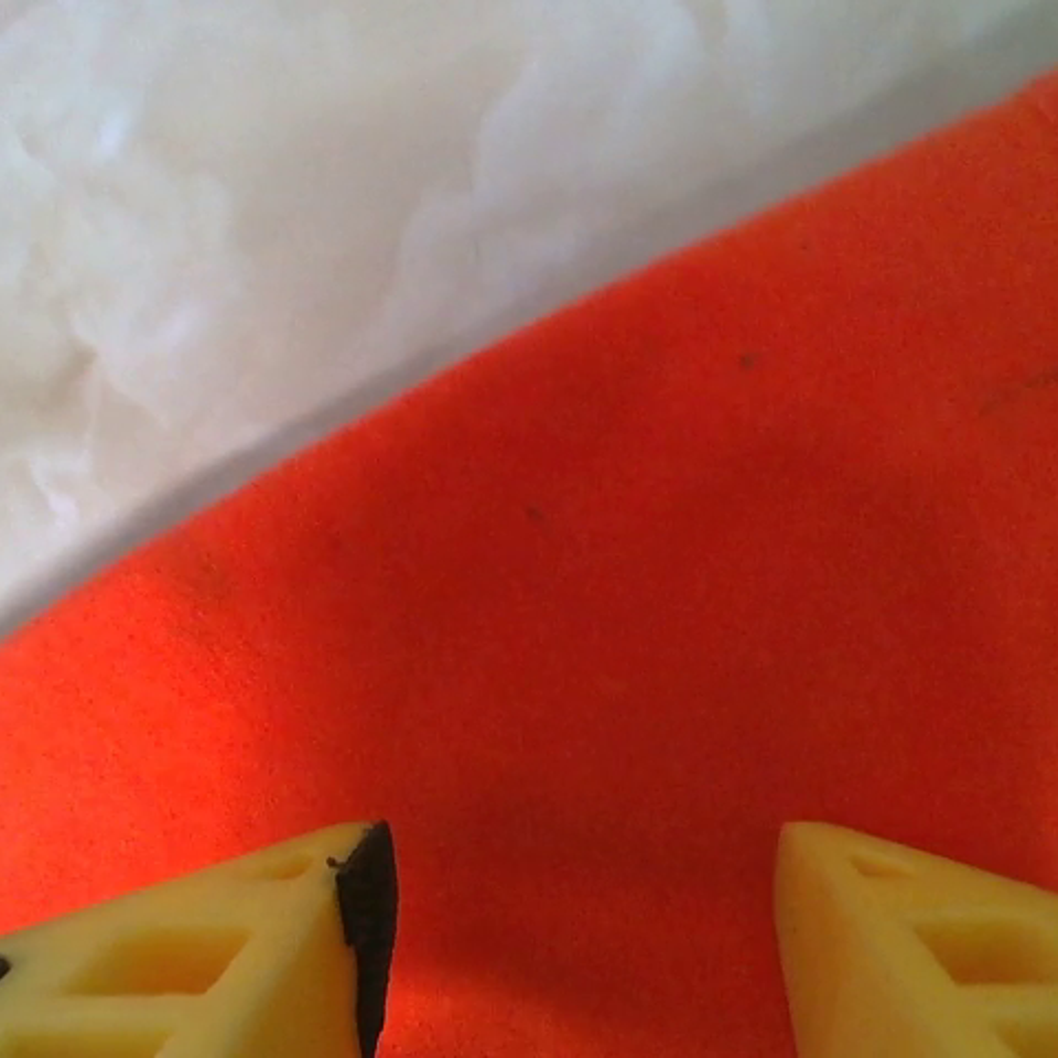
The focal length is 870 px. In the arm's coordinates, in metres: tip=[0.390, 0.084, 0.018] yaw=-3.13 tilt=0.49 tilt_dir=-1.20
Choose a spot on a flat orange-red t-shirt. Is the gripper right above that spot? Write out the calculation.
Flat orange-red t-shirt: at (754, 554)
Going straight down, the gripper lands at: (592, 848)
Offset right in the picture ≈ 0.018 m
Offset up in the picture ≈ 0.034 m
Picture right, in the arm's axes = (cos(yaw), sin(yaw)) = (cos(-3.13), sin(-3.13)) = (-1.000, -0.012)
Picture up, in the arm's axes = (-sin(yaw), cos(yaw)) = (0.012, -1.000)
Move = offset right * picture right + offset up * picture up = 0.018 * (-1.000, -0.012) + 0.034 * (0.012, -1.000) = (-0.018, -0.034) m
Goal = tip + move = (0.390, 0.084) + (-0.018, -0.034) = (0.372, 0.050) m
Length of the move = sqrt((-0.018)^2 + (-0.034)^2) = 0.038 m
Lined up (within 0.02 m)? 0.038 >= 0.02, so no
